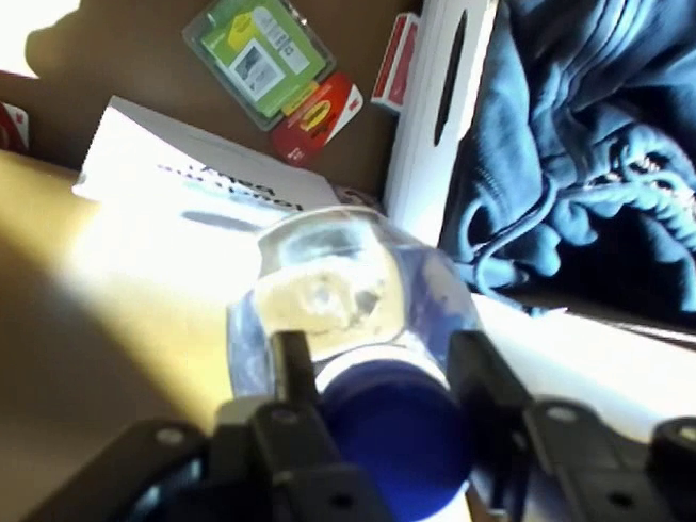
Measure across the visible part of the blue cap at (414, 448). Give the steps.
True size ≈ 3.2 cm
Opposite edges: (349, 369), (454, 496)
Size in the image = √((454 - 349)² + (496 - 369)²) = 165 px
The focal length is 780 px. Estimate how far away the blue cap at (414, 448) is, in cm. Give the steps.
Depth = focal length × true size / size in the image = 780 × 3.2 / 165 = 15.1 cm
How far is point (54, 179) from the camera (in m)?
0.607
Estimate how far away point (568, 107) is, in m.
0.604
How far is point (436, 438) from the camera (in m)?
0.151
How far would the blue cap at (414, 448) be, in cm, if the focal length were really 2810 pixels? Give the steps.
Depth = focal length × true size / size in the image = 2810 × 3.2 / 165 = 54.5 cm
